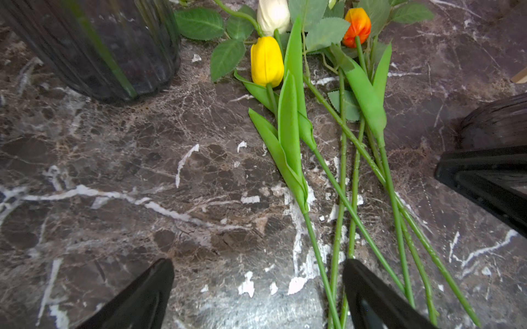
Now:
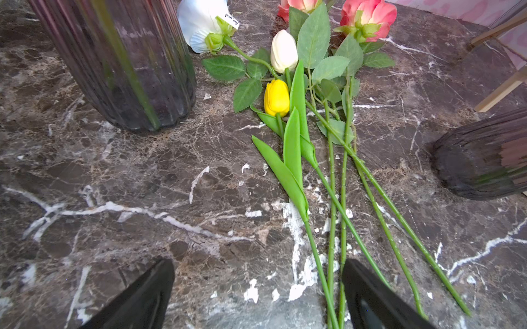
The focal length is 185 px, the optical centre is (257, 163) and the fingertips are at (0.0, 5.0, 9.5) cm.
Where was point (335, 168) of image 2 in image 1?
[346, 147]
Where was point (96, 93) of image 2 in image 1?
[47, 52]
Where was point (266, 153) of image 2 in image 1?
[262, 130]
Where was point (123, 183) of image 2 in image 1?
[96, 163]
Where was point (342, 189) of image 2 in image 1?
[354, 171]
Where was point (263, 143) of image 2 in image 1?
[261, 117]
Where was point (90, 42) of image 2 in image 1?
out of view
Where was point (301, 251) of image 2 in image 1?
[303, 241]
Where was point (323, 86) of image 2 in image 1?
[334, 50]
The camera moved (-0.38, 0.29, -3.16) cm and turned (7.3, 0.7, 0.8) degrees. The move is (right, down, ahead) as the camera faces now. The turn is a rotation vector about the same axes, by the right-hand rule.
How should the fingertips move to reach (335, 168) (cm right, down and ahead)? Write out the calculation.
In image 1: (346, 147)
Lens distortion: small
Without the rotation = (346, 147) rotated by (-7.3, -0.7, -0.8) degrees = (343, 169)
Shift in x = 343 - 335 = 8 px, too small to triangulate
Depth: about 24.7 cm
Right of the camera = (x - centre x) * depth / focal length = (335 - 257) * 24.7 / 185 = 10.4 cm
Down from the camera = (y - centre y) * depth / focal length = (168 - 163) * 24.7 / 185 = 0.7 cm
From the fingertips = (right, down, depth) - fingertips = (10.4, 0.7, 24.7) - (0.0, 5.0, 9.5) = (10.4, -4.3, 15.2) cm
Between the fingers? no
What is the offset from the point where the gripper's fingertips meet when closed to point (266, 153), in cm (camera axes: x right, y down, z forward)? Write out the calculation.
In image 1: (262, 130)
Lens distortion: small
Without the rotation = (262, 130) rotated by (-7.3, -0.7, -0.8) degrees = (259, 154)
Shift in x = 259 - 266 = -7 px, too small to triangulate
Depth: about 22.2 cm
Right of the camera = (x - centre x) * depth / focal length = (266 - 257) * 22.2 / 185 = 1.1 cm
Down from the camera = (y - centre y) * depth / focal length = (153 - 163) * 22.2 / 185 = -1.2 cm
From the fingertips = (right, down, depth) - fingertips = (1.1, -1.2, 22.2) - (0.0, 5.0, 9.5) = (1.1, -6.2, 12.7) cm
Between the fingers? no
